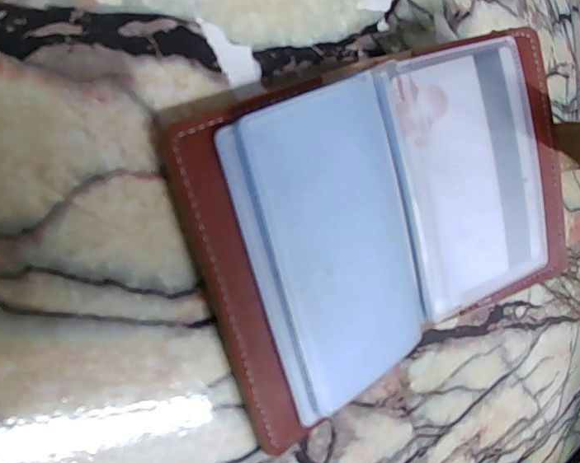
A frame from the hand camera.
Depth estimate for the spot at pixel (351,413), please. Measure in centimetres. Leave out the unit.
19.2
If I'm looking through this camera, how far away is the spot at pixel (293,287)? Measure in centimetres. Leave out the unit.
15.3
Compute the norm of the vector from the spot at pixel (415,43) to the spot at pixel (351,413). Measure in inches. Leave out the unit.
5.6
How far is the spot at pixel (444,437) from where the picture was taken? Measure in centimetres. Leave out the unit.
24.3
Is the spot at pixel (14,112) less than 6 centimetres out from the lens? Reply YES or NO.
NO.
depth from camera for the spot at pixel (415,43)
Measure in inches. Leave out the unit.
8.0
